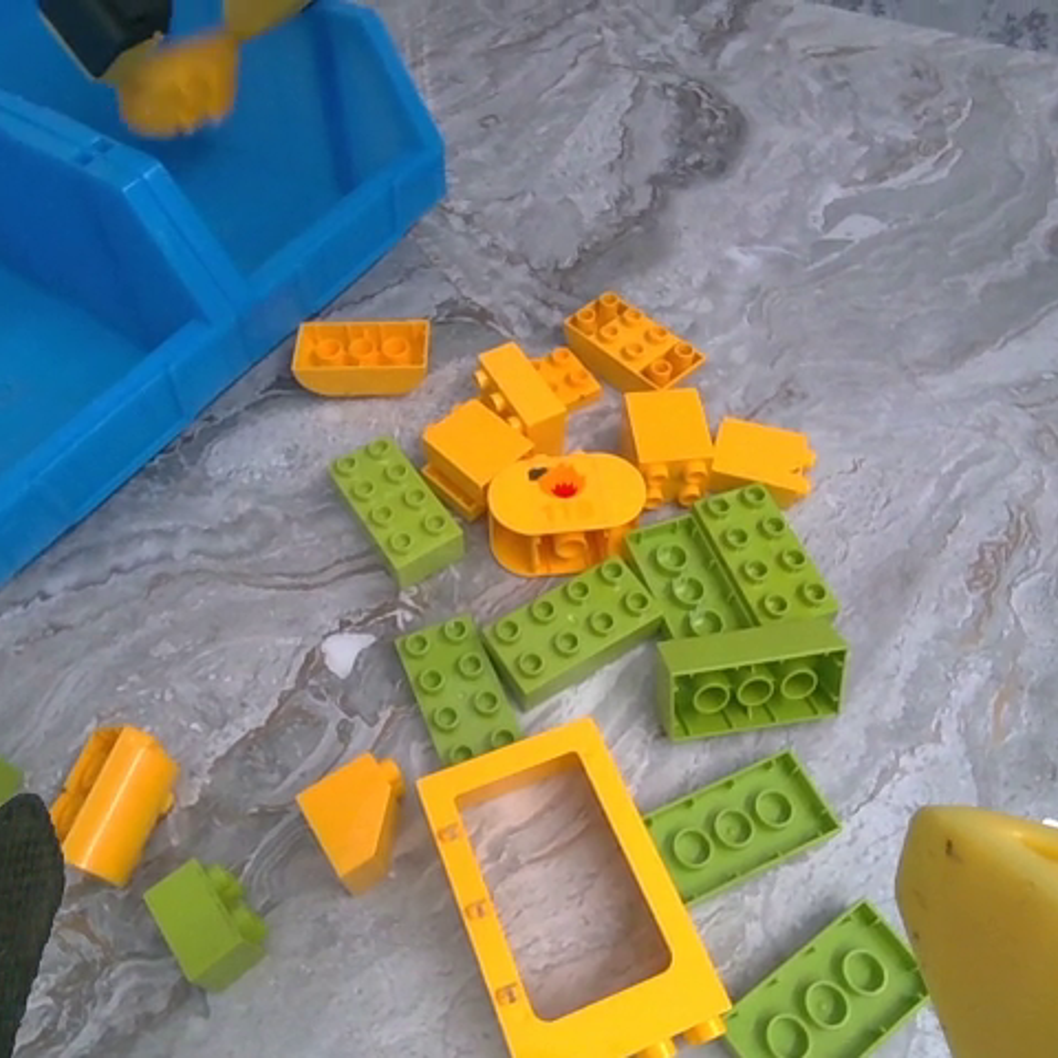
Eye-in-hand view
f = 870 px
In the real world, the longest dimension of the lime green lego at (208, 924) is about 40 mm.
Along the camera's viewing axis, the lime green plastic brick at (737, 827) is 296 mm out.
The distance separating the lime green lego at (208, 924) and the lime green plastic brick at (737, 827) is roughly 177 mm.
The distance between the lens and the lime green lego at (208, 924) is 266 mm.
